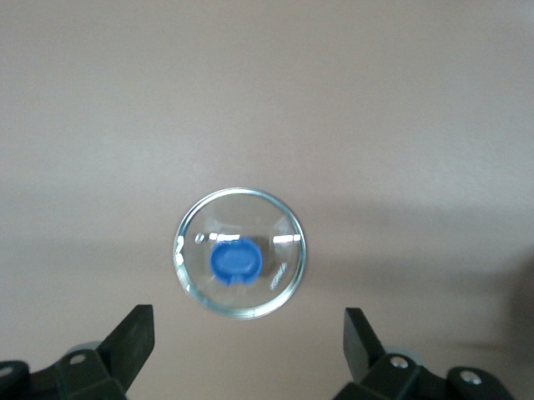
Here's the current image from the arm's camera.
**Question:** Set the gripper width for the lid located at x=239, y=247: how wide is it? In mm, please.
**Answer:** 173 millimeters

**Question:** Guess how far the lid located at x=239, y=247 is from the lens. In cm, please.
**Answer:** 37.1 centimeters

